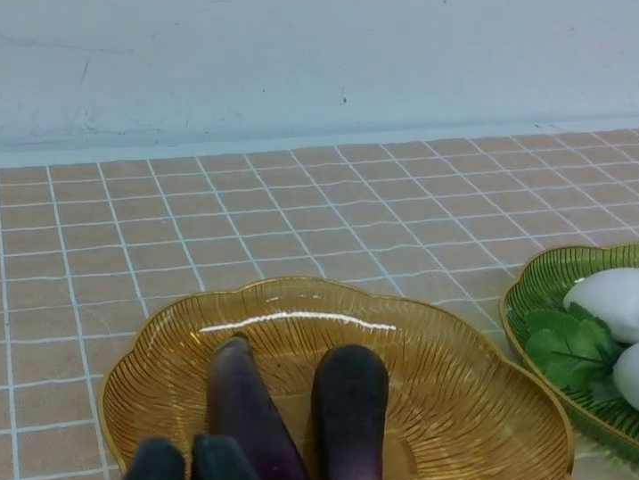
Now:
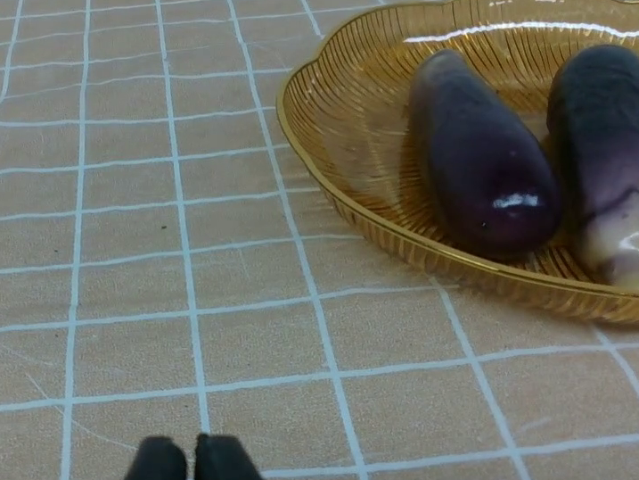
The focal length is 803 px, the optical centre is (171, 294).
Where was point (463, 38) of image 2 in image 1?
[251, 324]
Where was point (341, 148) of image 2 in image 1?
[154, 426]
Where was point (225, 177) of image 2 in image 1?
[56, 453]
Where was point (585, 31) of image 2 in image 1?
[343, 321]
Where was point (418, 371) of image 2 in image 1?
out of view
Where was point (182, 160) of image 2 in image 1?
[19, 432]
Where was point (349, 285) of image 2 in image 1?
out of view
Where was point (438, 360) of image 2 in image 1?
out of view
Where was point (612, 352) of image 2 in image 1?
out of view
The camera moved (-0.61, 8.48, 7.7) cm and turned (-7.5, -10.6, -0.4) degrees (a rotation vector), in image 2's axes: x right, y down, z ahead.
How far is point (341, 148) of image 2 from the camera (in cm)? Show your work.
In image 1: (154, 426)
Lens distortion: small
Without the rotation = (154, 426) rotated by (7.5, 10.6, 0.4) degrees = (303, 321)
Parallax in y = 321 - 148 = 173 px
Pixels from centre = 321 - 294 = 27 px
Depth = (focal length * move down - pixels from centre * move ahead) / parallax = (803 * 8.48 - 27 * 7.7) / 173 = (6809.44 - 207.9) / 173 = 6601.54 / 173 = 38.2 cm
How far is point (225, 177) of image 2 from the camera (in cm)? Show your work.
In image 1: (56, 453)
Lens distortion: small
Without the rotation = (56, 453) rotated by (7.5, 10.6, 0.4) degrees = (206, 344)
Parallax in y = 344 - 177 = 167 px
Pixels from centre = 344 - 294 = 50 px
Depth = (focal length * move down - pixels from centre * move ahead) / parallax = (803 * 8.48 - 50 * 7.7) / 167 = (6809.44 - 385) / 167 = 6424.44 / 167 = 38.5 cm
